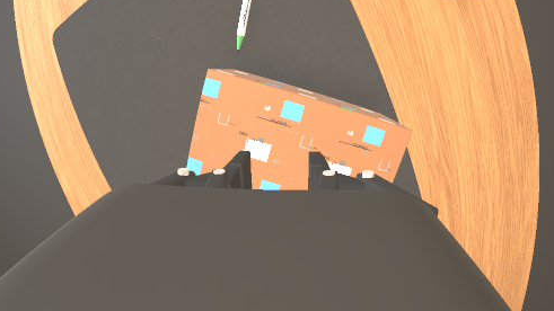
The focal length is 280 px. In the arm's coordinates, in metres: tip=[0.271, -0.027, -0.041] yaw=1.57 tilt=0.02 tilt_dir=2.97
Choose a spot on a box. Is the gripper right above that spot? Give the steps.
Box: pixel (289, 132)
Spot straight below the gripper: (284, 147)
Gap right in the image: about 0.003 m
Gap up in the image: about 0.011 m
Image right, in the arm's axes = (cos(yaw), sin(yaw)) = (cos(1.57), sin(1.57)) = (0.001, 1.000)
Image up, in the arm's axes = (-sin(yaw), cos(yaw)) = (-1.000, 0.001)
Move = gap right * image right + gap up * image up = 0.003 * (0.001, 1.000) + 0.011 * (-1.000, 0.001) = (-0.011, 0.003) m
Target = tip + move = (0.271, -0.027) + (-0.011, 0.003) = (0.260, -0.024) m
Length of the move = sqrt((-0.011)^2 + 0.003^2) = 0.011 m
Lined up (within 0.02 m)? 0.011 < 0.02, so yes
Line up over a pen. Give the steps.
Pen: pixel (246, 3)
Spot straight below the gripper: (284, 147)
Gap right in the image: about -0.040 m
Gap up in the image: about 0.118 m
Image right, in the arm's axes = (cos(yaw), sin(yaw)) = (cos(1.57), sin(1.57)) = (0.001, 1.000)
Image up, in the arm's axes = (-sin(yaw), cos(yaw)) = (-1.000, 0.001)
Move = gap right * image right + gap up * image up = -0.040 * (0.001, 1.000) + 0.118 * (-1.000, 0.001) = (-0.118, -0.040) m
Target = tip + move = (0.271, -0.027) + (-0.118, -0.040) = (0.153, -0.067) m
Length of the move = sqrt((-0.118)^2 + (-0.040)^2) = 0.125 m
Lined up already (within 0.02 m)? 0.125 >= 0.02, so no
